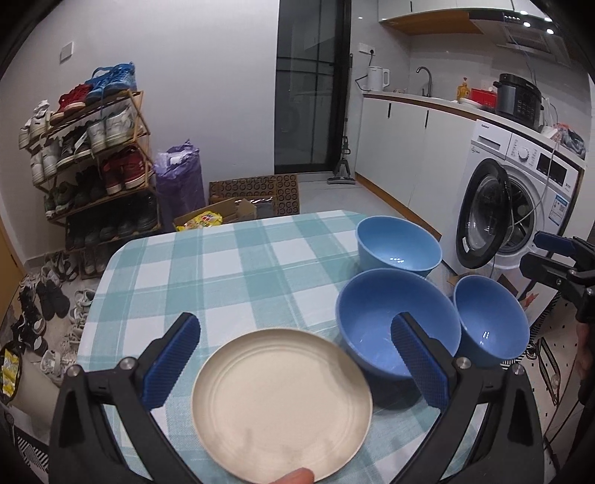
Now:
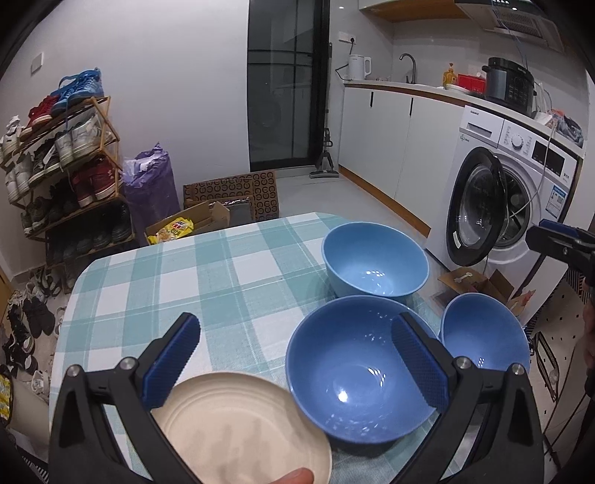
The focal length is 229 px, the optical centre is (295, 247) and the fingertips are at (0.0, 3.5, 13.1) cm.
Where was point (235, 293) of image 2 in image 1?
[276, 271]
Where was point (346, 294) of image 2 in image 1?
[379, 267]
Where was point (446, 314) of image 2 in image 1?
[457, 290]
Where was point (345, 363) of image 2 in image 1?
[376, 328]
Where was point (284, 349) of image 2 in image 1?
[323, 316]
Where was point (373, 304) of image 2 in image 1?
[401, 276]
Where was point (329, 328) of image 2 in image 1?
[365, 295]
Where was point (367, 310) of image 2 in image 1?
[395, 282]
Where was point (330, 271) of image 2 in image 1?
[364, 252]
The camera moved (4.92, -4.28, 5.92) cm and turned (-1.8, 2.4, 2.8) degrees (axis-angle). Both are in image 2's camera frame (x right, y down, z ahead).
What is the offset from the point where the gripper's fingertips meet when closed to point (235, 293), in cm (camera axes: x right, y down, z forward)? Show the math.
Match in image 1: (276, 271)
Lens distortion: too large to triangulate
Depth by eye ≈ 37.0 cm
Right of the camera ≈ -10.1 cm
Down from the camera ≈ 7.8 cm
Offset = (right, down, depth) - fingertips = (-10.1, 7.8, 37.0) - (0.0, 3.5, 13.1) = (-10.1, 4.3, 23.9) cm
Would closing now pinch that exact spot? no
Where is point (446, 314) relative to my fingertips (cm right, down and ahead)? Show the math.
Match in image 1: (457, 290)
Lens distortion: too large to triangulate
Depth by eye ≈ 23.7 cm
Right of the camera ≈ 19.4 cm
Down from the camera ≈ 8.7 cm
Offset = (right, down, depth) - fingertips = (19.4, 8.7, 23.7) - (0.0, 3.5, 13.1) = (19.4, 5.2, 10.6) cm
Would closing now pinch that exact spot? no
